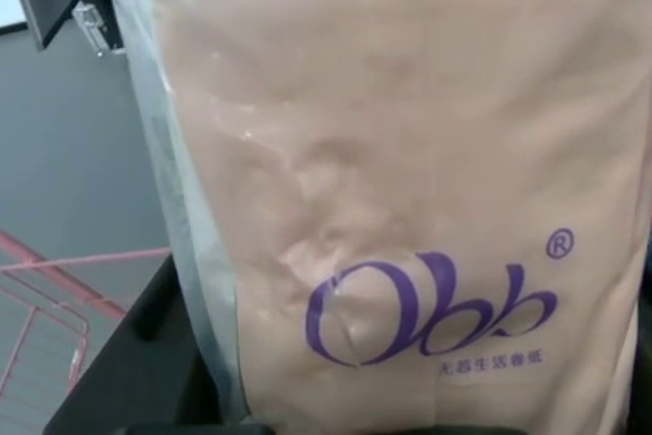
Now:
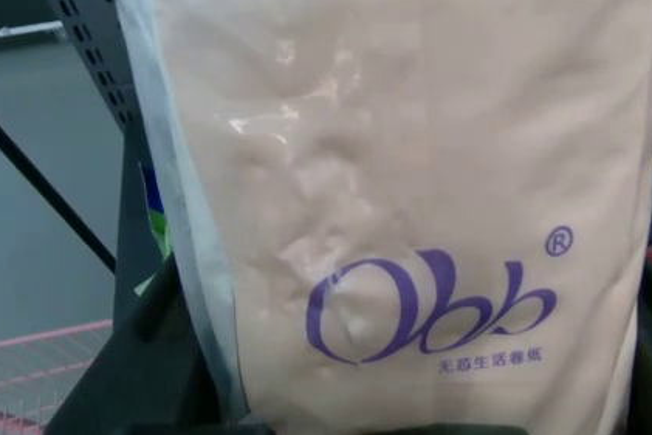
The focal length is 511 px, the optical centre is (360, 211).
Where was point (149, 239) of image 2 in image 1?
hidden
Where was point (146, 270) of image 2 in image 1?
hidden
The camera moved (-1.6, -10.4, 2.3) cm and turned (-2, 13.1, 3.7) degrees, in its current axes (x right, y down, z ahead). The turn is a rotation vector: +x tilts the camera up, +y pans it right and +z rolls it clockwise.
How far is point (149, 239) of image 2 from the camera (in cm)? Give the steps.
Match in image 1: hidden, so can't triangulate
Depth by eye ≈ 42.2 cm
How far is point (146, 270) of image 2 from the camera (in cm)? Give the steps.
Match in image 1: hidden, so can't triangulate
Depth by eye ≈ 40.4 cm
